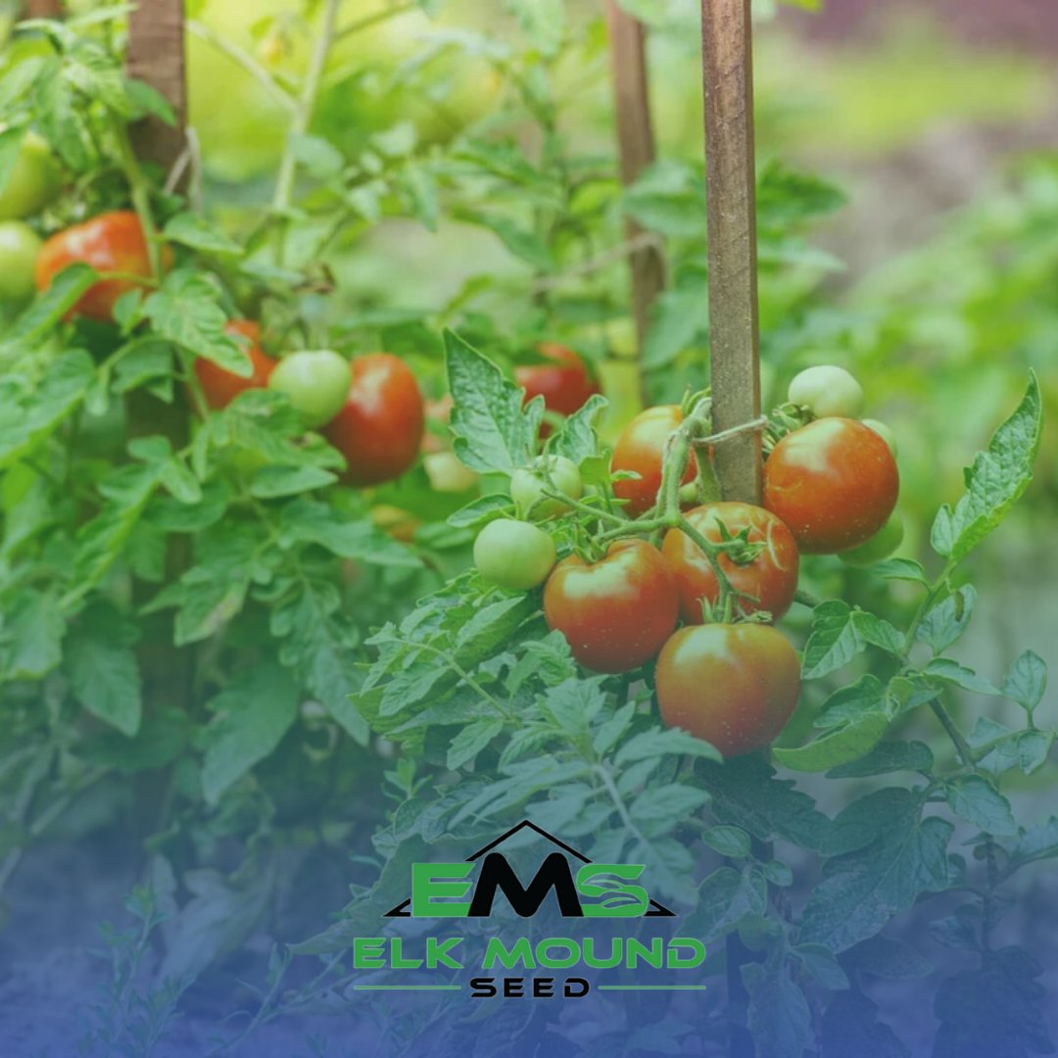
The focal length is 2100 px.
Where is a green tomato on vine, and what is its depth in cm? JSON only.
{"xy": [544, 484], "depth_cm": 104.0}
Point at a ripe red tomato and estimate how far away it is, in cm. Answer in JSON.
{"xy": [832, 485], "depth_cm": 106.4}
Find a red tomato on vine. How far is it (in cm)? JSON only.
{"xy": [741, 577], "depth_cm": 103.7}
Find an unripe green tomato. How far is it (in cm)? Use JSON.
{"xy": [514, 554], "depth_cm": 102.4}
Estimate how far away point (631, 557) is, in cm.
102.9
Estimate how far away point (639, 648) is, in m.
1.044
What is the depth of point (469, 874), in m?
1.034
